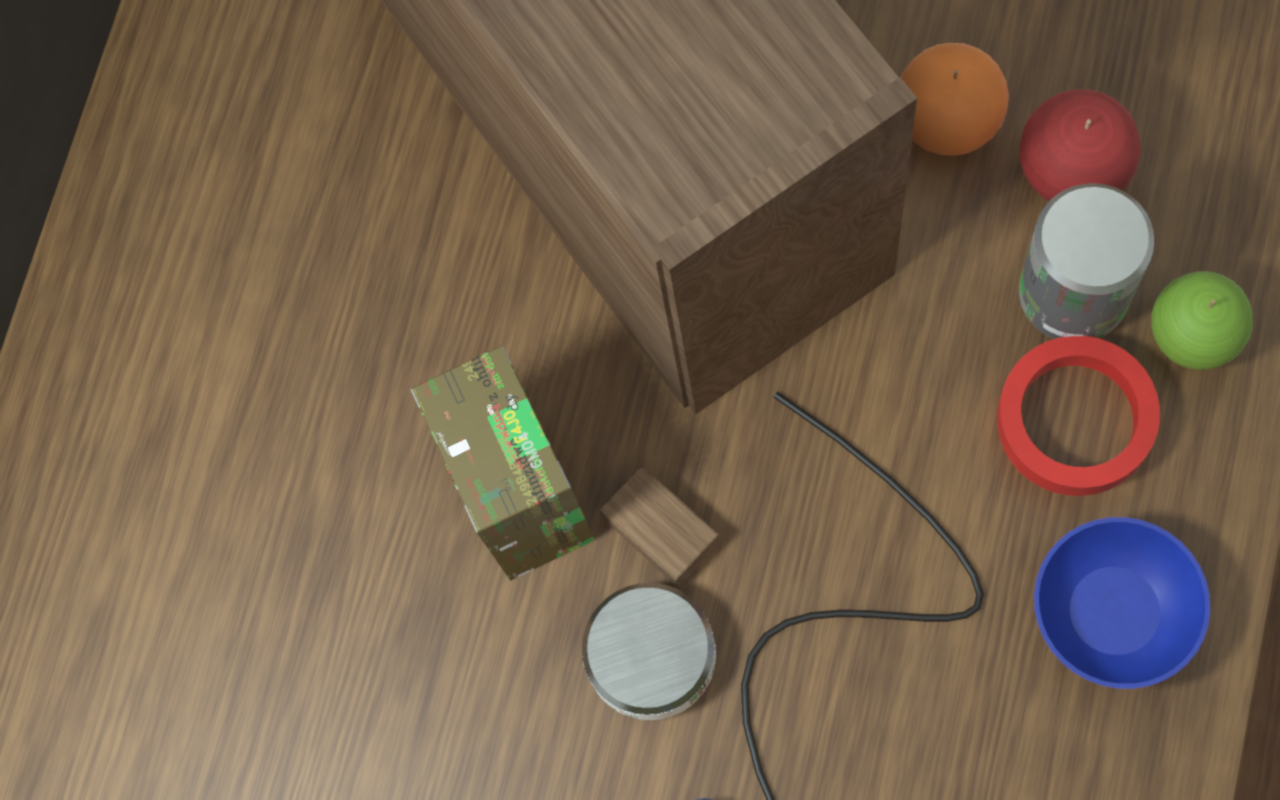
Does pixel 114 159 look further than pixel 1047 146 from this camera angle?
Yes

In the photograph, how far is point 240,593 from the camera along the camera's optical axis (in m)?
1.42

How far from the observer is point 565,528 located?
1344 mm

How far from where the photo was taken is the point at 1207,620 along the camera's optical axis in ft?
4.36

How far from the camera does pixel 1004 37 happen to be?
4.871 feet

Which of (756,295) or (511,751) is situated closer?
(756,295)

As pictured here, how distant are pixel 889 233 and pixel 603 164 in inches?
10.20

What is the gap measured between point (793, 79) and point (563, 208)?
0.23 metres

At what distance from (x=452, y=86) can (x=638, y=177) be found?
0.34 meters

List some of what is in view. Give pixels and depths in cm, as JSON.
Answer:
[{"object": "can", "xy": [1085, 261], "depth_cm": 132.1}, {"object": "block", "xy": [659, 526], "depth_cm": 138.0}]

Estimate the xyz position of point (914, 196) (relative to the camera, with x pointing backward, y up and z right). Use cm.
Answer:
(-145.7, 14.0, 18.9)

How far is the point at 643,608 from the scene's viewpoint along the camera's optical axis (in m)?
1.36

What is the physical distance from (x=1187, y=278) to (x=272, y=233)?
62.4 centimetres

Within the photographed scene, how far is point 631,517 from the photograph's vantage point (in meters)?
1.38

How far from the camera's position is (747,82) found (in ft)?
3.84

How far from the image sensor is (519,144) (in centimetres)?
134.2

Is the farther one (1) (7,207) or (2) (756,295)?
(1) (7,207)

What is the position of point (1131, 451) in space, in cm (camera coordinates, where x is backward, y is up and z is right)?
(-137.3, -3.3, 31.9)
